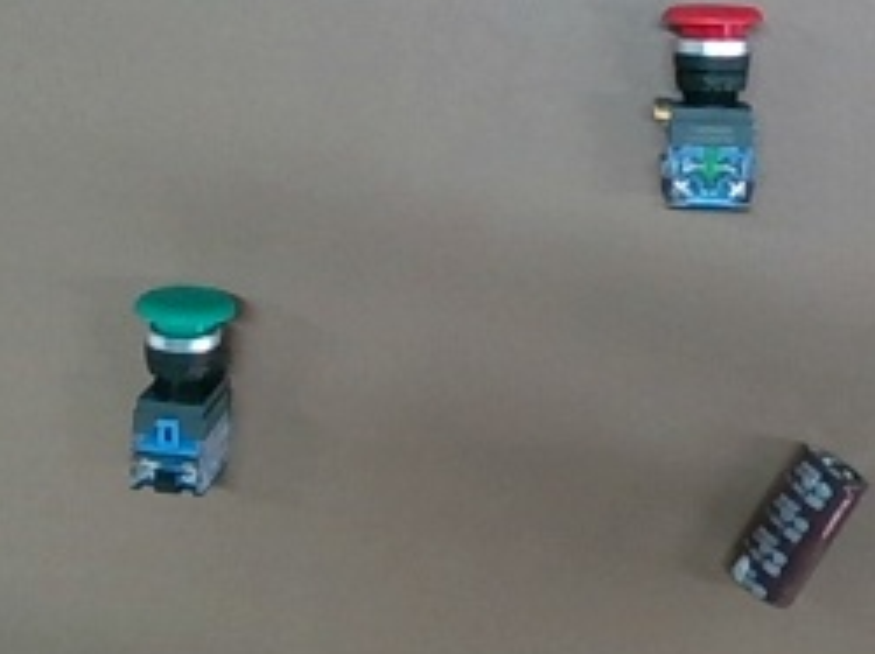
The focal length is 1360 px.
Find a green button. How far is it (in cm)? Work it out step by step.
Pixel: (183, 313)
Edge pixels: (138, 311), (236, 311)
Size in pixels = 236 - 138 = 98 px
True size ≈ 3.7 cm
Distance = focal length · true size / size in pixels = 1360 · 3.7 / 98 = 51.3 cm
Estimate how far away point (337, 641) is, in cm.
58.3
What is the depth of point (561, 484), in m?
0.57
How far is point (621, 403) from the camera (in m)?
0.57
